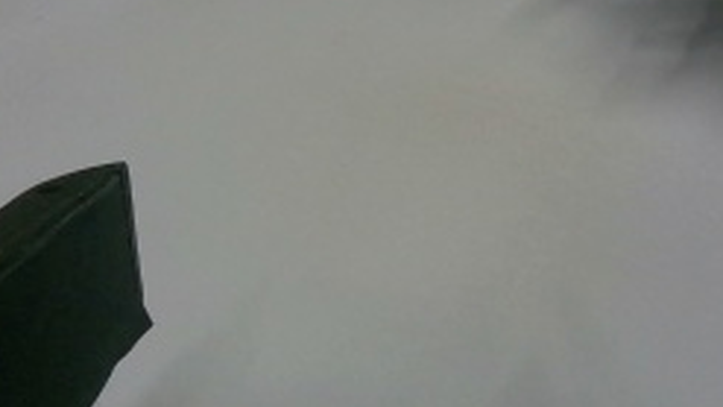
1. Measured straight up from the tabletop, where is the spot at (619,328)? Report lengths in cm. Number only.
0.0
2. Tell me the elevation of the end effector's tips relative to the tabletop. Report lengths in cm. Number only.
8.8
